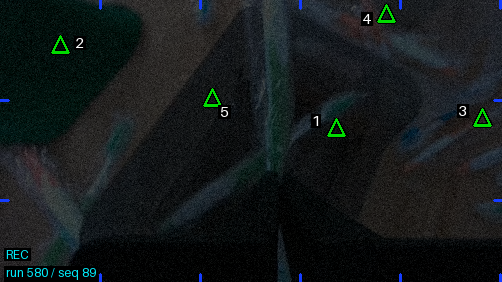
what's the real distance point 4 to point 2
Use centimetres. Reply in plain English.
From point 4 to point 2 it is 33.1 centimeters.
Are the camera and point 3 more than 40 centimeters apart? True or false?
false
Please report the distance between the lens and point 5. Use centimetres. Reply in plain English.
The camera sees point 5 at a depth of 23.8 centimeters.
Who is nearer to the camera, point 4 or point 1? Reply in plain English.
For point 4 versus point 1, closer to the camera is point 1.
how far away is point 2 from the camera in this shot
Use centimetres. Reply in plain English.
The distance from the camera to point 2 comes out to 21.2 centimeters.
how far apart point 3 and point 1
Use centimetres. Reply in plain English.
The estimated distance from point 1 to point 3 is 17.0 centimeters.
